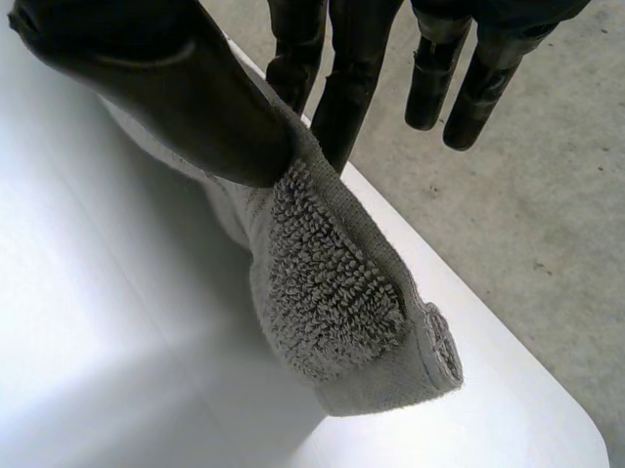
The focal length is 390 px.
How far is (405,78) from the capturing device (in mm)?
678

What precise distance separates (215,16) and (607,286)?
945 millimetres

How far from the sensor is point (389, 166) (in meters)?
0.716

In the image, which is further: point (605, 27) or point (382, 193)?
point (382, 193)

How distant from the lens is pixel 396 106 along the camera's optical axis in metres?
0.694

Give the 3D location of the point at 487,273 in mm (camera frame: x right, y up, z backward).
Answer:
(295, -66, -651)

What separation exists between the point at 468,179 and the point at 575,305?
25.3 centimetres

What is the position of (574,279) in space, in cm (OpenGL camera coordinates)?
(39.8, -7.0, -58.5)

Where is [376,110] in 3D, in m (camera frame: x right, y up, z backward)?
(0.118, 0.230, -0.716)

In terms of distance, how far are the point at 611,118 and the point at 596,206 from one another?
0.406 feet

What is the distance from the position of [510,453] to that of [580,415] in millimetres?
237

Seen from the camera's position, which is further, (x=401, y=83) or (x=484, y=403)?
(x=401, y=83)

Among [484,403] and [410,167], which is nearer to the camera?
[484,403]

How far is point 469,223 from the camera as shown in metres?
0.655

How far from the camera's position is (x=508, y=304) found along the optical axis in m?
0.640

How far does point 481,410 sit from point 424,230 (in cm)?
32.3

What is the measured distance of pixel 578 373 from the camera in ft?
1.967

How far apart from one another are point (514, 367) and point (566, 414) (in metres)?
0.095

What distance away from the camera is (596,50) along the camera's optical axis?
53.4cm

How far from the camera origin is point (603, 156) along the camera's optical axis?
1.790ft

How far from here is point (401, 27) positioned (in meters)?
0.669
